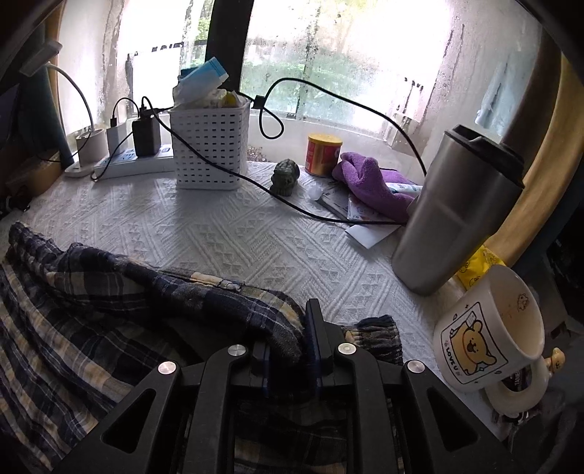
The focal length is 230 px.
Prompt: How far from the camera would you say the point at [473, 191] is? Roughly is fine.
Response: 120 millimeters

Prompt: Measure the point at [235, 93] to the point at [473, 191], straight line. Roughly is fine.
Response: 259 millimeters

Prompt: Estimate depth: the point at [235, 93]. Roughly is fine.
Response: 212 millimeters

Prompt: Which of the two, the point at [189, 252] or the point at [368, 195], is further from the camera?
Response: The point at [368, 195]

Prompt: What's the camera depth reading for the point at [200, 262]? Roughly is fine.
Response: 202 millimeters

